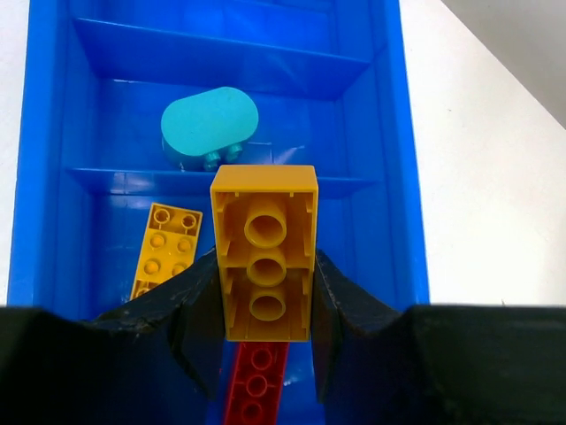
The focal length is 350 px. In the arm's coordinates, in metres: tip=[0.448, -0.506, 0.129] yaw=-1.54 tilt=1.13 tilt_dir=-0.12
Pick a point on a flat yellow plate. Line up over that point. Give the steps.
Flat yellow plate: at (166, 249)
Going straight down, the gripper lands at: (268, 254)
Gap right in the picture ~ -0.044 m
Gap up in the picture ~ 0.009 m
Picture right, in the arm's axes = (cos(yaw), sin(yaw)) = (cos(-1.54), sin(-1.54)) = (0.031, -1.000)
Picture up, in the arm's axes = (-sin(yaw), cos(yaw)) = (1.000, 0.031)
Move = gap right * picture right + gap up * picture up = -0.044 * (0.031, -1.000) + 0.009 * (1.000, 0.031) = (0.008, 0.044) m
Goal = tip + move = (0.448, -0.506) + (0.008, 0.044) = (0.456, -0.462) m
Length of the move = sqrt(0.008**2 + 0.044**2) = 0.045 m
Lined up before moving (within 0.02 m)? 0.045 >= 0.02, so no
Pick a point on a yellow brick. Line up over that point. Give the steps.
Yellow brick: at (263, 248)
Going straight down, the gripper lands at: (268, 254)
Gap right in the picture ~ -0.012 m
Gap up in the picture ~ -0.003 m
Picture right, in the arm's axes = (cos(yaw), sin(yaw)) = (cos(-1.54), sin(-1.54)) = (0.031, -1.000)
Picture up, in the arm's axes = (-sin(yaw), cos(yaw)) = (1.000, 0.031)
Move = gap right * picture right + gap up * picture up = -0.012 * (0.031, -1.000) + (-0.003) * (1.000, 0.031) = (-0.003, 0.012) m
Goal = tip + move = (0.448, -0.506) + (-0.003, 0.012) = (0.445, -0.494) m
Length of the move = sqrt((-0.003)**2 + 0.012**2) = 0.012 m
Lined up before moving (within 0.02 m)? 0.012 < 0.02, so yes
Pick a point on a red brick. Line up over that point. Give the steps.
Red brick: at (256, 386)
Going straight down, the gripper lands at: (268, 254)
Gap right in the picture ~ 0.015 m, ignoring height (the point only appears left of the landing spot because of the viewpoint)
Gap up in the picture ~ -0.072 m
Picture right, in the arm's axes = (cos(yaw), sin(yaw)) = (cos(-1.54), sin(-1.54)) = (0.031, -1.000)
Picture up, in the arm's axes = (-sin(yaw), cos(yaw)) = (1.000, 0.031)
Move = gap right * picture right + gap up * picture up = 0.015 * (0.031, -1.000) + (-0.072) * (1.000, 0.031) = (-0.072, -0.017) m
Goal = tip + move = (0.448, -0.506) + (-0.072, -0.017) = (0.376, -0.523) m
Length of the move = sqrt((-0.072)**2 + (-0.017)**2) = 0.074 m
Lined up before moving (within 0.02 m)? 0.074 >= 0.02, so no
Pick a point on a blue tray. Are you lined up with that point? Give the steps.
Blue tray: at (44, 133)
Going straight down, the gripper lands at: (268, 254)
Gap right in the picture ~ -0.097 m
Gap up in the picture ~ 0.049 m
Picture right, in the arm's axes = (cos(yaw), sin(yaw)) = (cos(-1.54), sin(-1.54)) = (0.031, -1.000)
Picture up, in the arm's axes = (-sin(yaw), cos(yaw)) = (1.000, 0.031)
Move = gap right * picture right + gap up * picture up = -0.097 * (0.031, -1.000) + 0.049 * (1.000, 0.031) = (0.046, 0.099) m
Goal = tip + move = (0.448, -0.506) + (0.046, 0.099) = (0.494, -0.407) m
Length of the move = sqrt(0.046**2 + 0.099**2) = 0.109 m
Lined up (within 0.02 m)? 0.109 >= 0.02, so no
